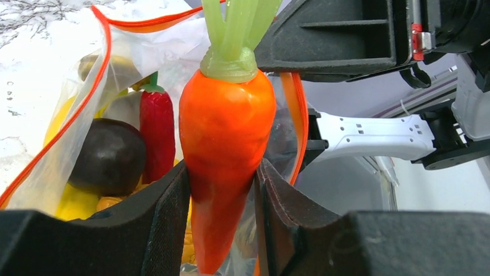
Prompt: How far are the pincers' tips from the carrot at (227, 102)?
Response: approx 0.059 meters

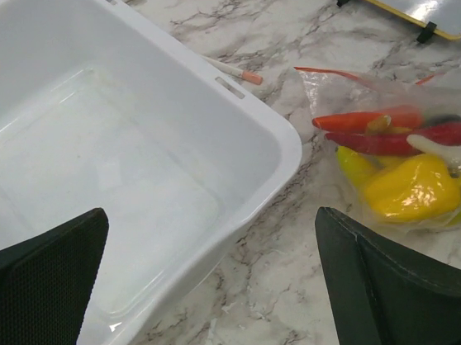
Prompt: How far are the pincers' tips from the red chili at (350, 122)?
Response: approx 0.333 meters

